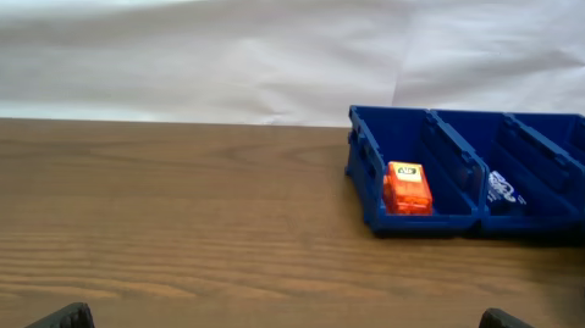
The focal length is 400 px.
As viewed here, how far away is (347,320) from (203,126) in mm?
399

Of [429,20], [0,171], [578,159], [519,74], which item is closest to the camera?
[0,171]

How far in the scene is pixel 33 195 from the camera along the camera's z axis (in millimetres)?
417

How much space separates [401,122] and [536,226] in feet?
0.61

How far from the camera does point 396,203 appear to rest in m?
0.39

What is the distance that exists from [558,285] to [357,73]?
366 millimetres

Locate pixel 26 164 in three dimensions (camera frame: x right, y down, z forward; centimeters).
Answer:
(-32.8, 0.0, 47.3)

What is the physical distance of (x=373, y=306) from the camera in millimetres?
318

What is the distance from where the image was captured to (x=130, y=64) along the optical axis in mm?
564

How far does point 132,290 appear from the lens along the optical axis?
1.027ft

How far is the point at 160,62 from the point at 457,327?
492mm

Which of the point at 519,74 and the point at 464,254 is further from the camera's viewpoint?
the point at 519,74

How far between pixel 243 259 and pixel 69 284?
14.7 centimetres

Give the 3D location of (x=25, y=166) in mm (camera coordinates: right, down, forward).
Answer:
(-328, 3, 470)

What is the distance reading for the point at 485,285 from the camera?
0.35 metres

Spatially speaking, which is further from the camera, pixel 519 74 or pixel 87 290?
pixel 519 74

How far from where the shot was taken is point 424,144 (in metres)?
0.48

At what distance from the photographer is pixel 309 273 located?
346 mm

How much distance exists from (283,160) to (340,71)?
0.534 ft

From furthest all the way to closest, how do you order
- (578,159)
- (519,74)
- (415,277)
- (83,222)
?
(519,74)
(578,159)
(83,222)
(415,277)

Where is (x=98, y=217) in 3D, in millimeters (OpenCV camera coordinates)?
(-198, 55, 393)

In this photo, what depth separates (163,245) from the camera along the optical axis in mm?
363

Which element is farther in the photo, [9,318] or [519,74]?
[519,74]
